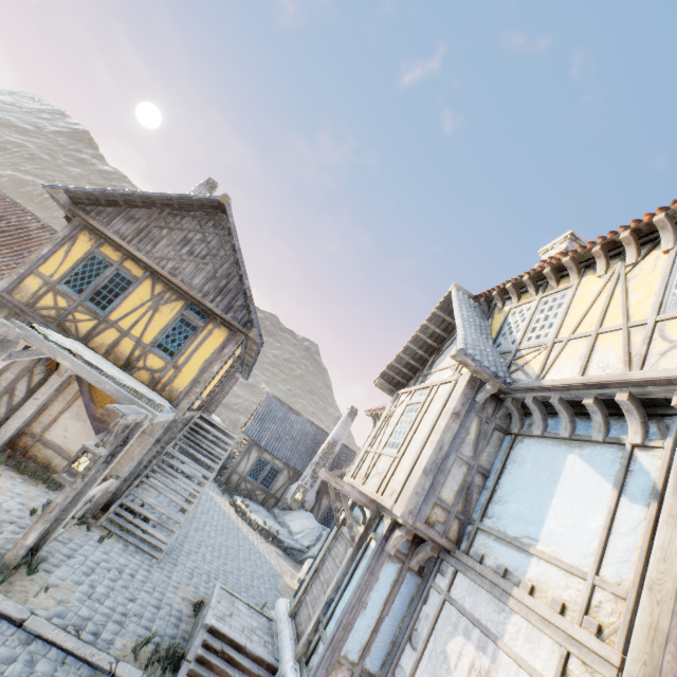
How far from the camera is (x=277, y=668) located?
19.8 feet

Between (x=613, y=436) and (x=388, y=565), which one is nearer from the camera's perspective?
(x=613, y=436)

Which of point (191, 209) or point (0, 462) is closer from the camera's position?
point (0, 462)

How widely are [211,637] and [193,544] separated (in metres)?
5.19

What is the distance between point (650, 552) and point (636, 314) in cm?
315

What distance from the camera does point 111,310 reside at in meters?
9.70

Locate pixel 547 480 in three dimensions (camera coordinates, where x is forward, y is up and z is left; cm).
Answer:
(521, -219, -321)

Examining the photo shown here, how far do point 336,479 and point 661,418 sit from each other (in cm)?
525

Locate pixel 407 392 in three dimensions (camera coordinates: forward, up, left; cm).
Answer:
(948, -153, -194)

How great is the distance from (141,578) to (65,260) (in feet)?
27.9

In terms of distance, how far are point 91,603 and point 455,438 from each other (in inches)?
276

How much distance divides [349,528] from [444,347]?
17.8 ft

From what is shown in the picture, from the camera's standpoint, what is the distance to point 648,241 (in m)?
5.67

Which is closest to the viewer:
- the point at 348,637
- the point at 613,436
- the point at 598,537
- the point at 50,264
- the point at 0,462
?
the point at 598,537

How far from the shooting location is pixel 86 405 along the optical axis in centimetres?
901

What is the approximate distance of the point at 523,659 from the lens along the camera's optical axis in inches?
157

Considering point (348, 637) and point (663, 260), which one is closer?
point (663, 260)

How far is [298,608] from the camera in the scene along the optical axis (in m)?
7.42

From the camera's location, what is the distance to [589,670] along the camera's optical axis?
137 inches

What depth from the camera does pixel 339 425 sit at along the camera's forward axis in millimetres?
21328

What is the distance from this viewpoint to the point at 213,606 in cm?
645

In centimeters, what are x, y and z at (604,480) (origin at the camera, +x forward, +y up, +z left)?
(450, -189, -354)

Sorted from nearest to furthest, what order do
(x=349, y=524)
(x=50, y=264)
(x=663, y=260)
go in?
1. (x=663, y=260)
2. (x=349, y=524)
3. (x=50, y=264)
